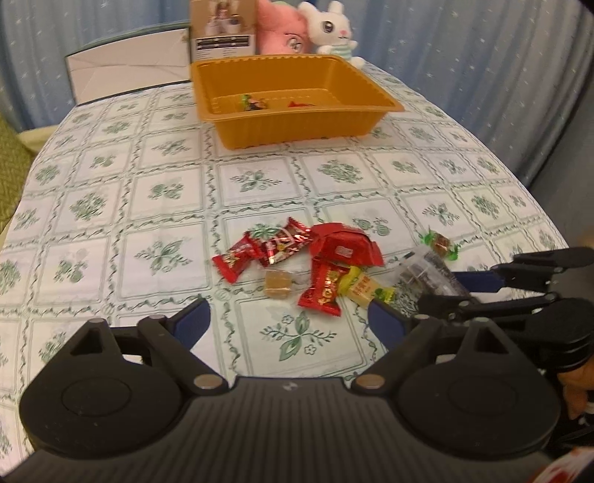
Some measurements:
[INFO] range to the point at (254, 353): 18.5 centimeters
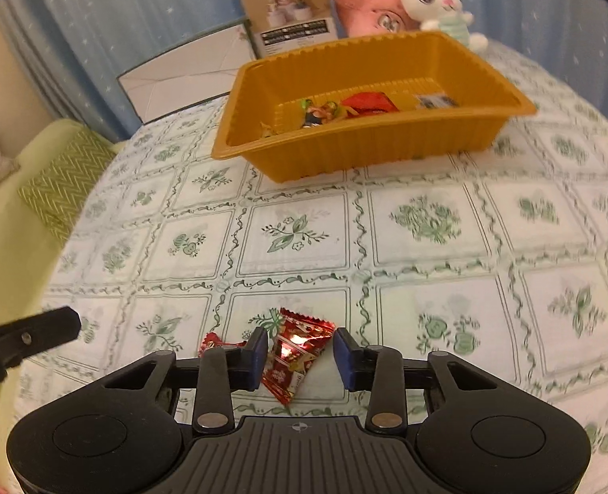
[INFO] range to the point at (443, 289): 17.0 centimeters
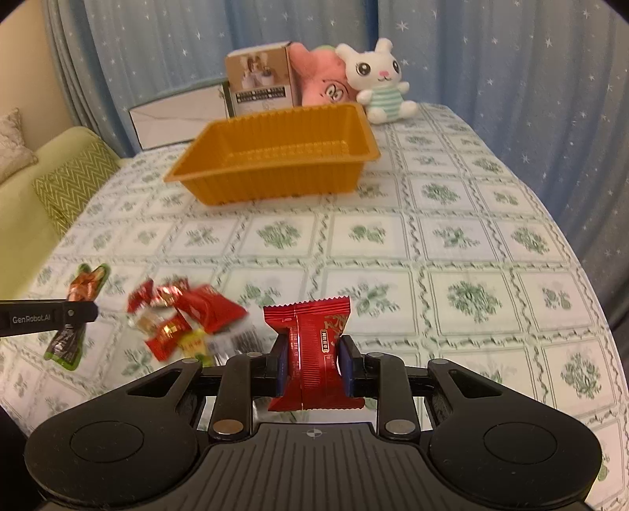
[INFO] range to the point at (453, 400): 6.4 centimeters
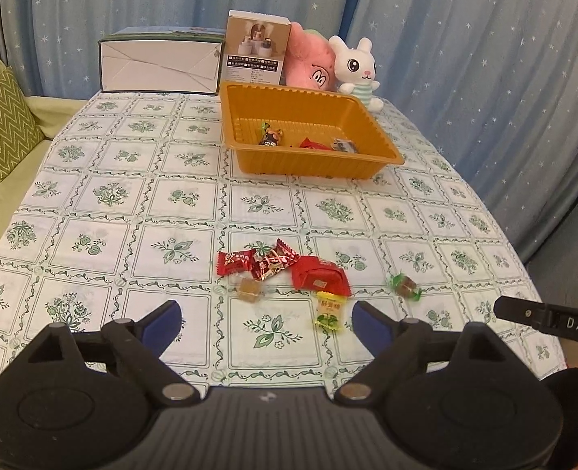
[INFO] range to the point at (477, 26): 64.9 centimeters
